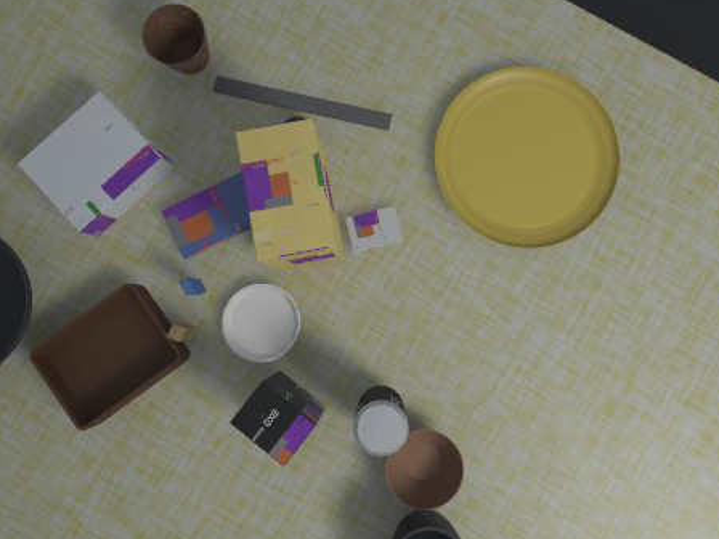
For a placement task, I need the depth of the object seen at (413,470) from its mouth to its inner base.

1.6 inches

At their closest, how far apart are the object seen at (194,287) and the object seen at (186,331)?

1.3 inches

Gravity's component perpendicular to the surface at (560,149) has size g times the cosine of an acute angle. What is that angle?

0°

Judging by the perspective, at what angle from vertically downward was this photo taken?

4°

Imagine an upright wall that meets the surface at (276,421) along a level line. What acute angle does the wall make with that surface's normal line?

0°

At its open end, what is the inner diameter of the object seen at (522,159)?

8.5 inches

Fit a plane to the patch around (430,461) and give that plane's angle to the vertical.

89°

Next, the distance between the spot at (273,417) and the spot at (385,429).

4.3 inches

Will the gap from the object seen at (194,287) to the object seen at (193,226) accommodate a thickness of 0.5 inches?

yes

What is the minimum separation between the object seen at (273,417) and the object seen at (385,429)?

1.4 inches

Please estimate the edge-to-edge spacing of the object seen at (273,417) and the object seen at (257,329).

0.5 inches

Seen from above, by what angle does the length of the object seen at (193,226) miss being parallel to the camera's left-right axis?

27°

